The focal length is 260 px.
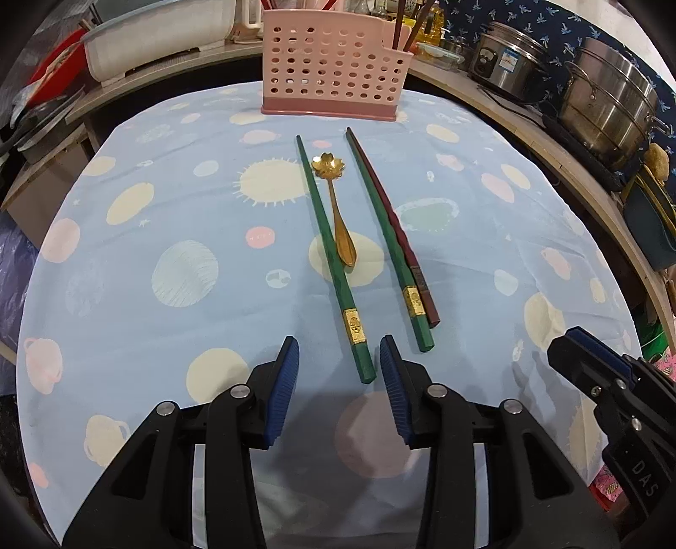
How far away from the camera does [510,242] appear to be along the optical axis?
197 millimetres

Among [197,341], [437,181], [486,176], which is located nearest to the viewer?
[197,341]

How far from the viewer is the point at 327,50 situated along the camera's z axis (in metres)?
0.216

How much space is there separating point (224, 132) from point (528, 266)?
0.334m

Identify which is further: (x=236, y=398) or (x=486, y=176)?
(x=486, y=176)

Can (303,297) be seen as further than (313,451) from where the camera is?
Yes

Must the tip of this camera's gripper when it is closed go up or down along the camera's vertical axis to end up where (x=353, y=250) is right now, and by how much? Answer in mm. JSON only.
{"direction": "up", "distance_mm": 50}

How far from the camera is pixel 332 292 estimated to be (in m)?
0.148

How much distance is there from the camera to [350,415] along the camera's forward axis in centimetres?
11.1

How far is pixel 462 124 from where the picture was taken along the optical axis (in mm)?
350

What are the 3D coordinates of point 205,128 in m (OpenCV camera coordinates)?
(-0.160, -0.176, 0.246)

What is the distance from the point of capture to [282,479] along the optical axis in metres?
0.089

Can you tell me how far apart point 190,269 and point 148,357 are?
60 mm

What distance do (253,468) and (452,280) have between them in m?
0.161

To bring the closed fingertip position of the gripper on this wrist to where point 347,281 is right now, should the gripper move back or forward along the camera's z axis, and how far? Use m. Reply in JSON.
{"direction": "forward", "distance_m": 0.023}

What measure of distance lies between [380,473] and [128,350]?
0.149 metres

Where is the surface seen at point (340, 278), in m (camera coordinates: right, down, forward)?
(0.001, 0.002, 0.150)

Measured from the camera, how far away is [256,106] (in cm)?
29.0

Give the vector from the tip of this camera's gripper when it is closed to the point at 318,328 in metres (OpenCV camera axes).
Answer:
(-0.010, -0.006, 0.004)

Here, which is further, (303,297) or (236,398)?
(303,297)

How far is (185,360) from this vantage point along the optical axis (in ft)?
0.372

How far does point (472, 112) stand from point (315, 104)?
0.384 m

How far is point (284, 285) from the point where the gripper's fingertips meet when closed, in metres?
0.045

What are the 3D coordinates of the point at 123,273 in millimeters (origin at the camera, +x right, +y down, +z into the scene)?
(-148, -1, 133)

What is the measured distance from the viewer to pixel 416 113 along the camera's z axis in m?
0.338

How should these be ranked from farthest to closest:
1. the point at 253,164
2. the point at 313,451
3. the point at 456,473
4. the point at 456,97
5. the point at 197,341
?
the point at 456,97 → the point at 253,164 → the point at 197,341 → the point at 313,451 → the point at 456,473

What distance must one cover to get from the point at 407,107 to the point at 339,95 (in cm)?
14.8
